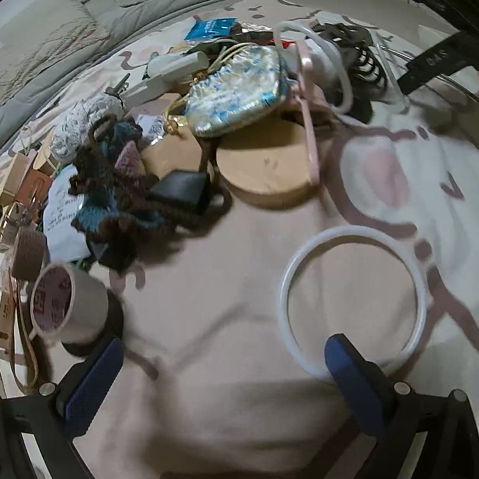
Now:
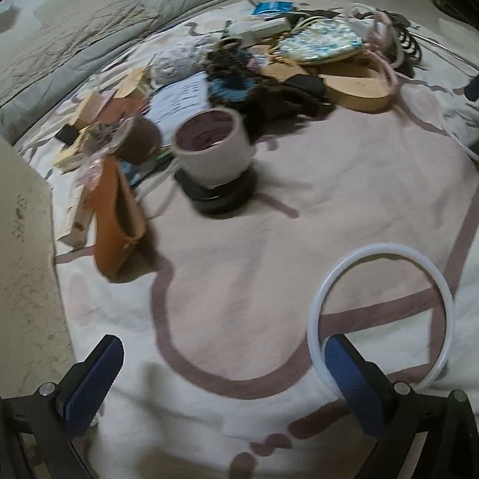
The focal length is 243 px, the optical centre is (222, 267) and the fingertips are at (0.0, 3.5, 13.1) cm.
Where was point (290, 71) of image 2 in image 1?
[180, 149]
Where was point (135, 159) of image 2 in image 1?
[29, 278]
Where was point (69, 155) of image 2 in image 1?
out of view
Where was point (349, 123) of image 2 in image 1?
[238, 242]
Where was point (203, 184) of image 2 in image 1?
[70, 343]
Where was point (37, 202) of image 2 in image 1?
out of view
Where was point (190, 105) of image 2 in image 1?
[68, 215]
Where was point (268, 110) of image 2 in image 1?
[133, 235]
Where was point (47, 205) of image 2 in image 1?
out of view
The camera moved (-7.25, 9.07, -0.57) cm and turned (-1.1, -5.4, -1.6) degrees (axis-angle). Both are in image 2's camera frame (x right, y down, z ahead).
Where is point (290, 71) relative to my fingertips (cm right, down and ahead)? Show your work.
In image 1: (180, 149)
Lens distortion: too large to triangulate
Depth ≈ 15.4 cm
Right of the camera ≈ 6.0 cm
Down from the camera ≈ -17.2 cm
From the fingertips = (right, down, depth) - fingertips = (6.0, -17.2, 15.4) - (0.0, 3.5, 13.1) = (6.0, -20.7, 2.3) cm
If I closed now, would that point be between the fingertips? no
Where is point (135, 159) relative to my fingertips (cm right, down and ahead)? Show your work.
In image 1: (29, 278)
Lens distortion: too large to triangulate
Depth ≈ 17.2 cm
Right of the camera ≈ -7.0 cm
Down from the camera ≈ -8.7 cm
From the fingertips = (right, down, depth) - fingertips = (-7.0, -8.7, 17.2) - (0.0, 3.5, 13.1) = (-7.0, -12.2, 4.1) cm
If I closed now, would that point be between the fingertips? no
